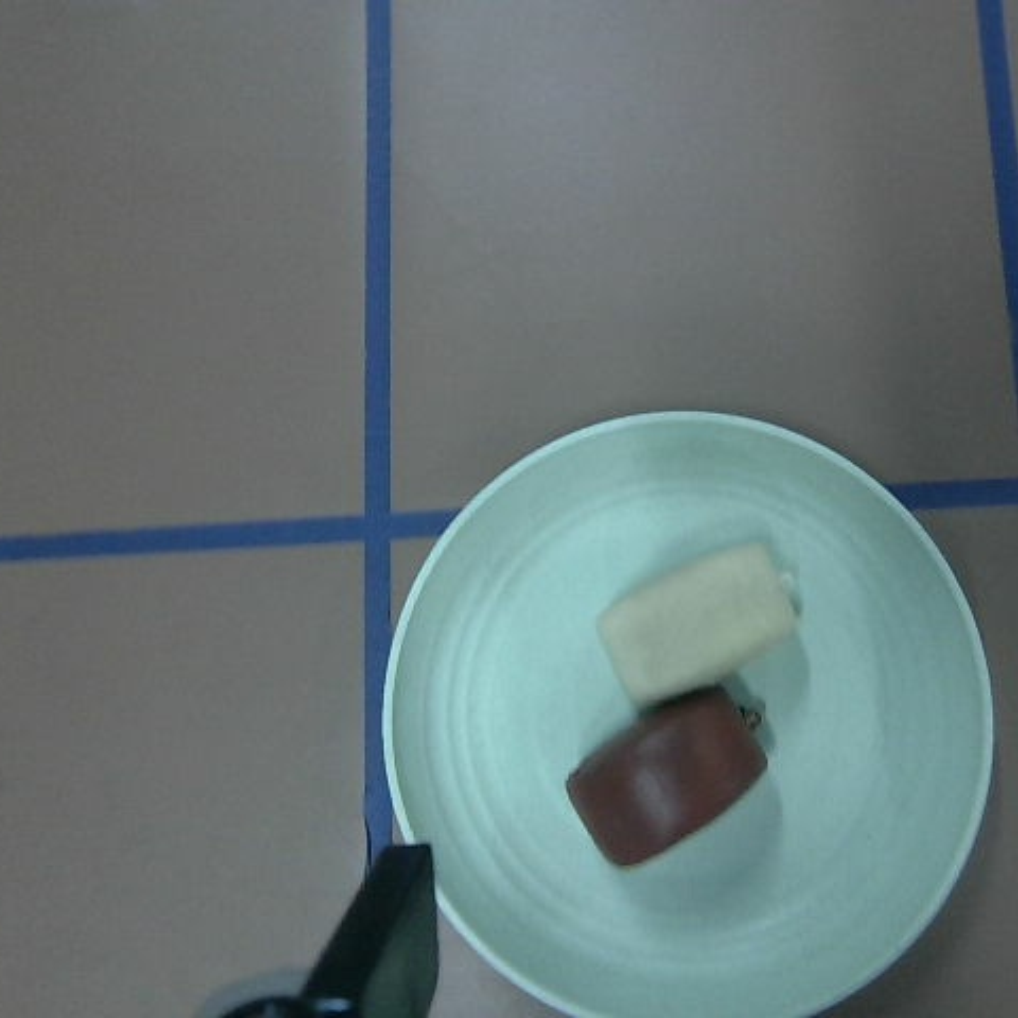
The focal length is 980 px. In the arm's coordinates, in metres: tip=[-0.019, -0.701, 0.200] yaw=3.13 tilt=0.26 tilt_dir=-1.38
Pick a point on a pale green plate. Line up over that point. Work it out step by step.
Pale green plate: at (766, 917)
Where the gripper would land: (720, 769)
Offset right in the image ≈ 0.015 m
Offset up in the image ≈ -0.052 m
Image right, in the arm's axes = (cos(yaw), sin(yaw)) = (cos(3.13), sin(3.13)) = (-1.000, 0.012)
Image up, in the arm's axes = (-sin(yaw), cos(yaw)) = (-0.012, -1.000)
Move = offset right × image right + offset up × image up = 0.015 × (-1.000, 0.012) + (-0.052) × (-0.012, -1.000) = (-0.014, 0.052) m
Target = tip + move = (-0.019, -0.701) + (-0.014, 0.052) = (-0.033, -0.649) m
Length of the move = √((-0.014)² + 0.052²) = 0.054 m
Already lined up (within 0.02 m)? 0.054 ≥ 0.02, so no
